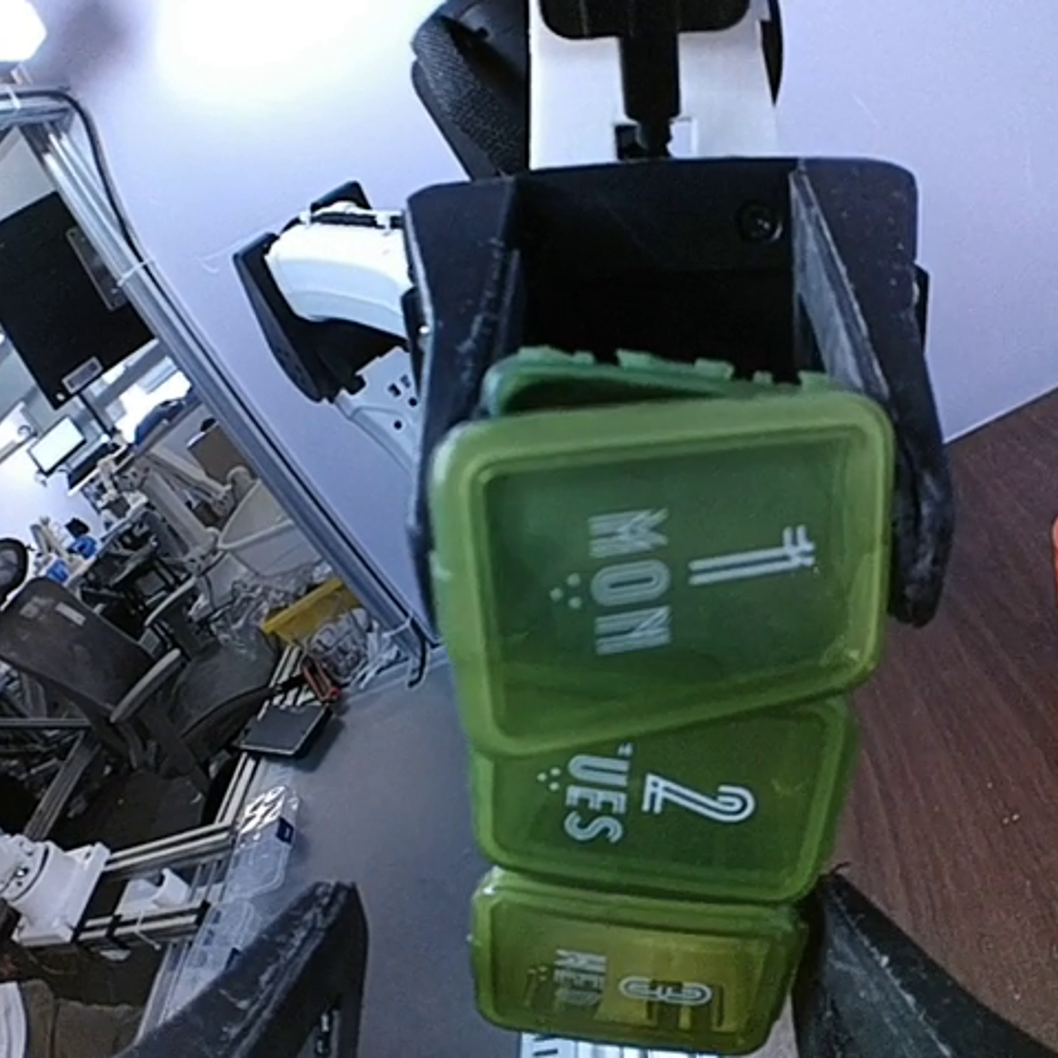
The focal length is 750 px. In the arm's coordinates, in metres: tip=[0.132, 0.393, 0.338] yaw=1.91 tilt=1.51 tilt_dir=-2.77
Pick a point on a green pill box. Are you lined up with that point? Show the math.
Green pill box: at (653, 728)
Spot straight below the gripper: (576, 923)
Offset right in the image ≈ 0.028 m
Offset up in the image ≈ -0.009 m, after correcting for the viewing angle (in raw pixels, the point is above the landing spot)
Image right, in the arm's axes = (cos(yaw), sin(yaw)) = (cos(1.91), sin(1.91)) = (-0.333, 0.943)
Image up, in the arm's axes = (-sin(yaw), cos(yaw)) = (-0.943, -0.333)
Move = offset right × image right + offset up × image up = 0.028 × (-0.333, 0.943) + (-0.009) × (-0.943, -0.333) = (-0.001, 0.029) m
New position = tip + move = (0.132, 0.393) + (-0.001, 0.029) = (0.131, 0.422) m
Distance to move = √((-0.001)² + 0.029²) = 0.029 m
Lined up (within 0.02 m)? 0.029 ≥ 0.02, so no
